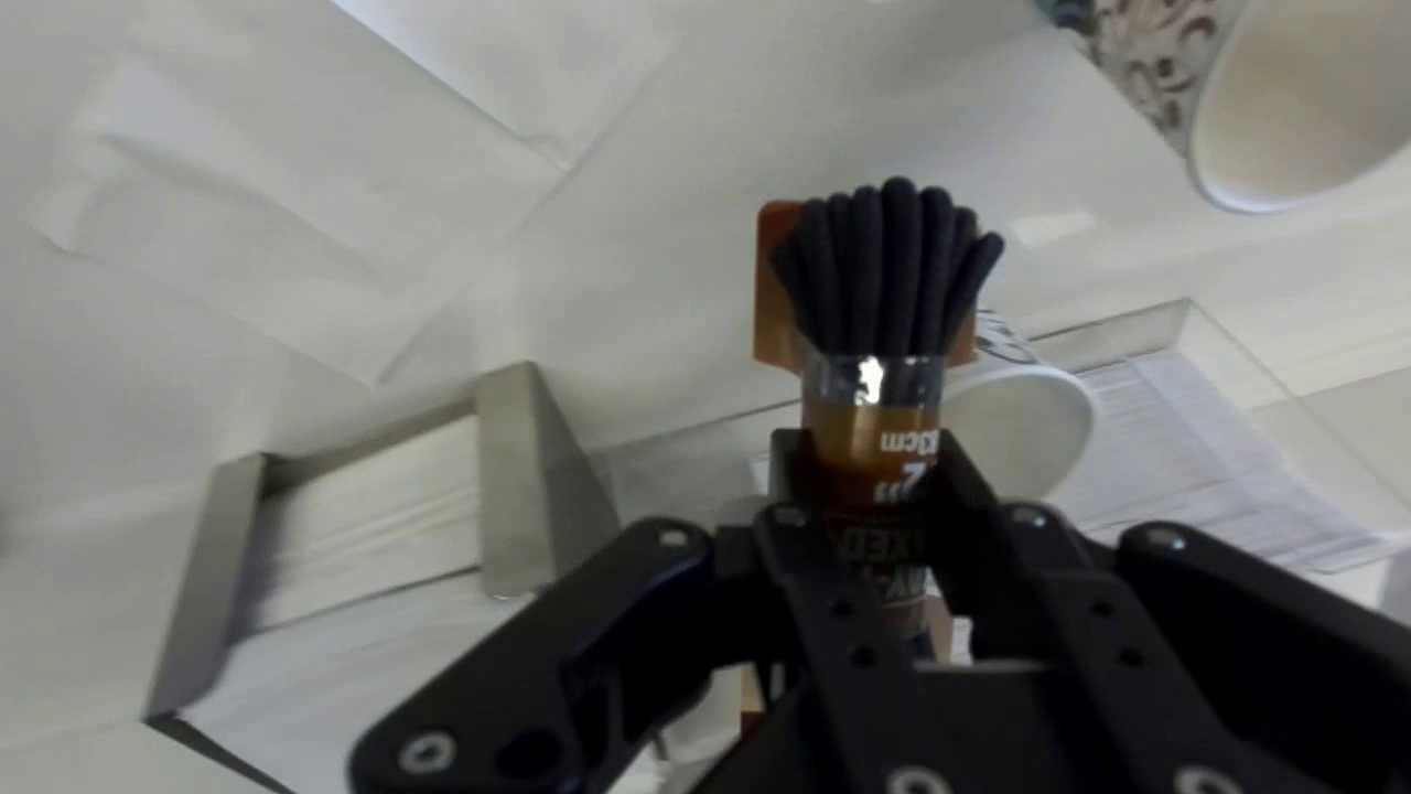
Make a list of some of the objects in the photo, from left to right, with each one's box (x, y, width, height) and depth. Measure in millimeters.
- white paper napkin: [30, 0, 533, 383]; 261 mm
- metal napkin holder: [144, 362, 476, 429]; 275 mm
- white paper napkin: [332, 0, 377, 168]; 261 mm
- white paper cup: [941, 308, 156, 192]; 279 mm
- white paper cup: [1034, 0, 377, 213]; 224 mm
- clear plastic tray: [1034, 302, 377, 270]; 380 mm

